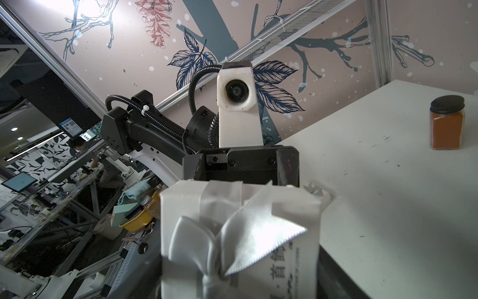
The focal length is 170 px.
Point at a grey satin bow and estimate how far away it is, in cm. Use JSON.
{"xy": [254, 232], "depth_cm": 7.5}
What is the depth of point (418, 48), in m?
0.524
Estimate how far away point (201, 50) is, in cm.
60.9
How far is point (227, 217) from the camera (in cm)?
7.8
